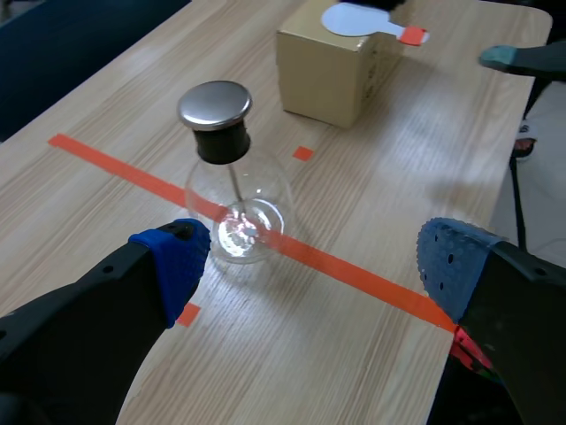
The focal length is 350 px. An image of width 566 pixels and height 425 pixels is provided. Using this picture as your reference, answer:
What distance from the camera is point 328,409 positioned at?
257 mm

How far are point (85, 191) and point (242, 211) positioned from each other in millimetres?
239

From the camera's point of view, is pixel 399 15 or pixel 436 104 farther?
pixel 436 104

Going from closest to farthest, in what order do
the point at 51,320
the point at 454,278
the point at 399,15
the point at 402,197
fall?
the point at 51,320 < the point at 454,278 < the point at 402,197 < the point at 399,15

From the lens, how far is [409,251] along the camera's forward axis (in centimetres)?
32.2

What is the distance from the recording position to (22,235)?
0.379 meters

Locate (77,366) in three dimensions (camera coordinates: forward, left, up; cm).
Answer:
(7.1, 4.3, -3.0)

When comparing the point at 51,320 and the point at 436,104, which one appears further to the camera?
the point at 436,104

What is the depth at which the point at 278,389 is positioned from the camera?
0.880ft

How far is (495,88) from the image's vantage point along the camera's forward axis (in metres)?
0.435

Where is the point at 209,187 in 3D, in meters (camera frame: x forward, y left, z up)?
(0.272, 0.060, 0.025)

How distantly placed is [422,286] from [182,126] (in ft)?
1.136

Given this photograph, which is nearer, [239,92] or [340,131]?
[239,92]

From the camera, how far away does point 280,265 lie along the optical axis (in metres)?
0.327

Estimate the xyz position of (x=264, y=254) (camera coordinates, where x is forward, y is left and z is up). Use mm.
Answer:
(330, 20, -33)

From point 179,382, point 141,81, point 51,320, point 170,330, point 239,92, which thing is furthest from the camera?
point 141,81

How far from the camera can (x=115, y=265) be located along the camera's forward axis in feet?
0.285

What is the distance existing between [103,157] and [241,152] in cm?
27.3

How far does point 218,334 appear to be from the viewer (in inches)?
11.69

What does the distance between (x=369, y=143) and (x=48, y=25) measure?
21.16 inches

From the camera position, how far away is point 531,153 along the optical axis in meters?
1.255

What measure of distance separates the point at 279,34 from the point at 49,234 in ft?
1.079

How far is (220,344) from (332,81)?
0.947 feet
